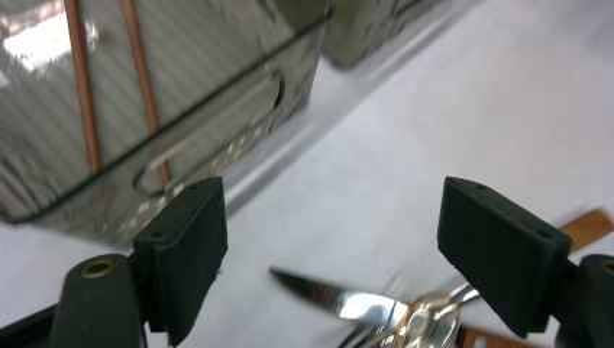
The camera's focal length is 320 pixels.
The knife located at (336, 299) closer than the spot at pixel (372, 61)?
Yes.
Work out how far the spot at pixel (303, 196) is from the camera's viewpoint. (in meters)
0.191 meters.
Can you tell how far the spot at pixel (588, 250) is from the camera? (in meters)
0.201 meters.
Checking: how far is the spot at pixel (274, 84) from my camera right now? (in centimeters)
15.3 centimeters.
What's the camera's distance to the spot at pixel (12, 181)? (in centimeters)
17.3 centimeters.
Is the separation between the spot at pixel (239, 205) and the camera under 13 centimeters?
No.
